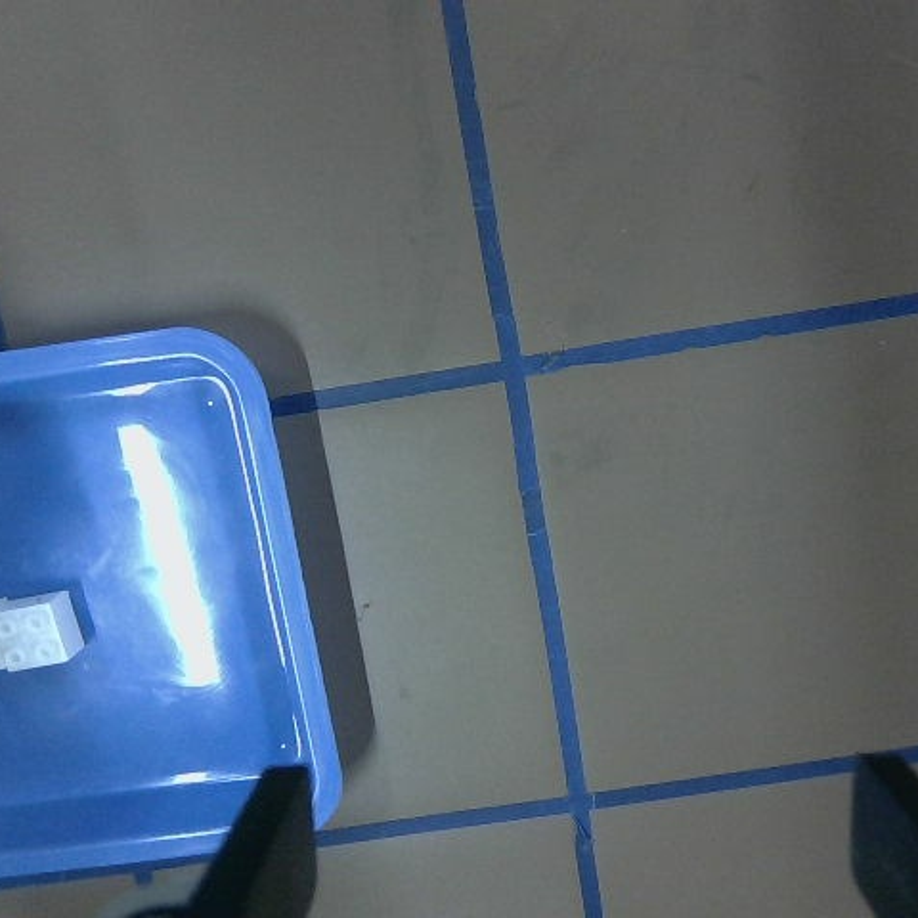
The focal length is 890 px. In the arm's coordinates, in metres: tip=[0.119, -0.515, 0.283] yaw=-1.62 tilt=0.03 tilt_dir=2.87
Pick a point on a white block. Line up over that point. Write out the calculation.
White block: pixel (33, 632)
Spot straight below the gripper: (540, 491)
Gap right in the image ≈ -0.252 m
Gap up in the image ≈ -0.061 m
Image right, in the arm's axes = (cos(yaw), sin(yaw)) = (cos(-1.62), sin(-1.62)) = (-0.049, -0.999)
Image up, in the arm's axes = (-sin(yaw), cos(yaw)) = (0.999, -0.049)
Move = gap right × image right + gap up × image up = -0.252 × (-0.049, -0.999) + (-0.061) × (0.999, -0.049) = (-0.049, 0.255) m
Goal = tip + move = (0.119, -0.515) + (-0.049, 0.255) = (0.070, -0.260) m
Length of the move = √((-0.049)² + 0.255²) = 0.260 m
Already lined up (within 0.02 m)? 0.260 ≥ 0.02, so no
